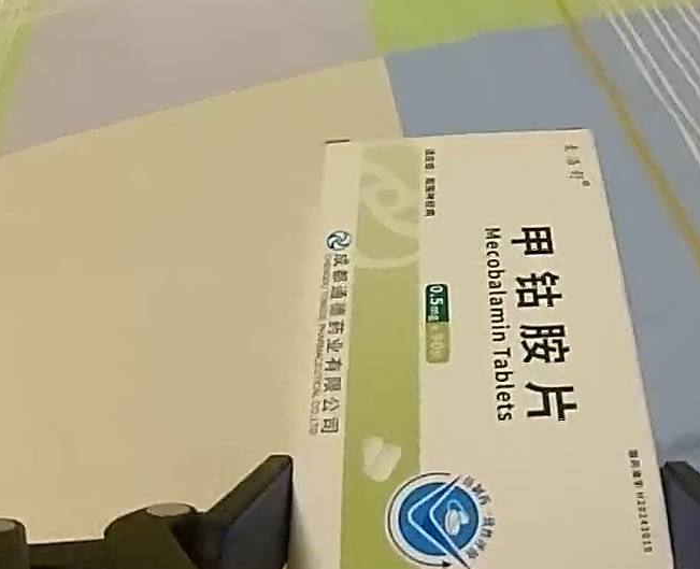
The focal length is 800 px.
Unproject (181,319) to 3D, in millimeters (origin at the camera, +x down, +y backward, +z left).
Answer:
(9, -211, 45)

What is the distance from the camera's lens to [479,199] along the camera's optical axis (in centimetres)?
17.9

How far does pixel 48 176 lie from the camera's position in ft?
0.838

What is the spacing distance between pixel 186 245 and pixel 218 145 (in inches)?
1.64

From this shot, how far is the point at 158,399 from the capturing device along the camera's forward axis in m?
0.196

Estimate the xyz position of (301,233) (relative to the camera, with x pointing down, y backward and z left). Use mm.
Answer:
(-14, -224, 14)

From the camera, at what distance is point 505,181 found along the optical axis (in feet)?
0.594

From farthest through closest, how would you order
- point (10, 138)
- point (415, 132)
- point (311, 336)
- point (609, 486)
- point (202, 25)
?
point (202, 25)
point (10, 138)
point (415, 132)
point (311, 336)
point (609, 486)

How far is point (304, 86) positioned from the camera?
10.44 inches

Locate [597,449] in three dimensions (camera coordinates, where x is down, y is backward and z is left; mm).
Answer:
(30, -138, -44)

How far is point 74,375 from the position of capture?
0.668 ft

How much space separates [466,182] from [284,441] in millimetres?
73

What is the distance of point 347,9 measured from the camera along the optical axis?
0.292 m

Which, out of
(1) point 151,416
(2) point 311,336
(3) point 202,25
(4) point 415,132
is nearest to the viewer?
(2) point 311,336

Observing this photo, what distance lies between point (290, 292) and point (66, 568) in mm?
125

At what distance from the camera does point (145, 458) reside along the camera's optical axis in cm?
18.6

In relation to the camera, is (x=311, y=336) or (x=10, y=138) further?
(x=10, y=138)

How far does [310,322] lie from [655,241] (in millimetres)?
100

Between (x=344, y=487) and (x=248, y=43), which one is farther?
(x=248, y=43)

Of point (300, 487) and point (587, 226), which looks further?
point (587, 226)

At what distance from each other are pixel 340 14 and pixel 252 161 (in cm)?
8.1

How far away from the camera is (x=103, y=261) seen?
0.747ft
